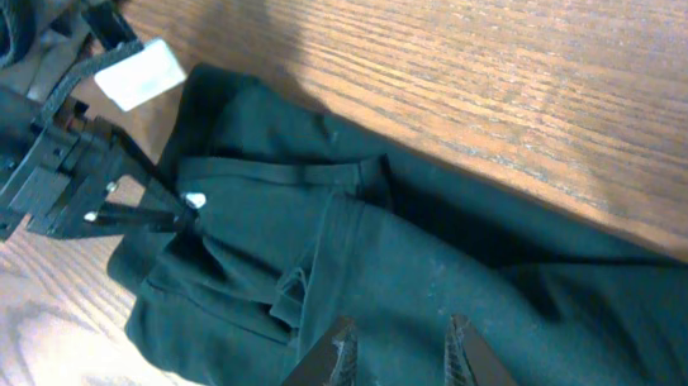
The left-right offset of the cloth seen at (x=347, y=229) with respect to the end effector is 34 mm to the left.
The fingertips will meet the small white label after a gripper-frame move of 149 mm to the left, 38 mm up and 172 mm forward.
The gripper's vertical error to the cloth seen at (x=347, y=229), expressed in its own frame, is 51 mm down.
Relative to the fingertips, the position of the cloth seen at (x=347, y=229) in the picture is higher.
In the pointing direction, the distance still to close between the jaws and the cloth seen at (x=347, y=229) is 147 mm.
